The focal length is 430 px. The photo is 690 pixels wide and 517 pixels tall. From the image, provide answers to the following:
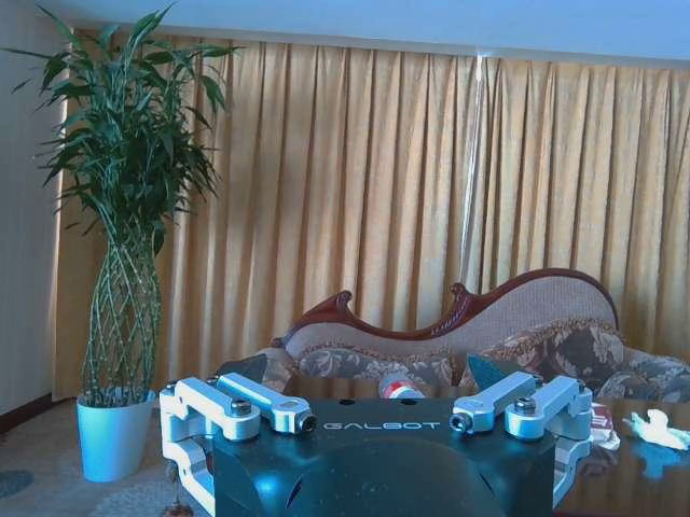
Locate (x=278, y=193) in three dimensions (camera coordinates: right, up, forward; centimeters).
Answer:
(-42.1, 44.0, 263.9)

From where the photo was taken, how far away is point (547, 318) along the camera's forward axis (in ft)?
6.61

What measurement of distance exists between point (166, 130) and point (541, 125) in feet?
7.18

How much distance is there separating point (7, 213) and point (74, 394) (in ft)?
3.73

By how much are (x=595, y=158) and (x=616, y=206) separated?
0.33m

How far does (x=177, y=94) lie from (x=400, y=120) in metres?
1.29

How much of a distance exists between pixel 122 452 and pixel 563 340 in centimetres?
201.8

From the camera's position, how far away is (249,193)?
8.645 feet

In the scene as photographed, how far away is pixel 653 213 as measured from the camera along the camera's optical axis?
2642mm

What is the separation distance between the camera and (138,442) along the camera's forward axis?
196.2 cm

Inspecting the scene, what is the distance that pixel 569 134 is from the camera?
2651mm

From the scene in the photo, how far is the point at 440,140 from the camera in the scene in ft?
8.58

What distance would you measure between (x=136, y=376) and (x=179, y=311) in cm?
64.9

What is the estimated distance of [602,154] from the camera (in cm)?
263.9

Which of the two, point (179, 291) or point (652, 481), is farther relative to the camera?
point (179, 291)

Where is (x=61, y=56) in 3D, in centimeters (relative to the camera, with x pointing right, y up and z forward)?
(-131.2, 95.9, 194.2)

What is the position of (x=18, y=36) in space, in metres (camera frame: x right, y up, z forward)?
(-1.722, 1.201, 2.221)

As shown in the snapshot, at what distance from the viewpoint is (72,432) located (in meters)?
2.29

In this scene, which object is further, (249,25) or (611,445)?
(249,25)

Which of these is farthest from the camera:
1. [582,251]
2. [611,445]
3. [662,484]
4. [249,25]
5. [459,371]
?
[582,251]

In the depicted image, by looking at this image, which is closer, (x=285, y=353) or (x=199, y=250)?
(x=285, y=353)

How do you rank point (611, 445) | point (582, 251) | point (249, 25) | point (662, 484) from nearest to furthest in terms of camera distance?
1. point (662, 484)
2. point (611, 445)
3. point (249, 25)
4. point (582, 251)

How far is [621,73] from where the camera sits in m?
2.64
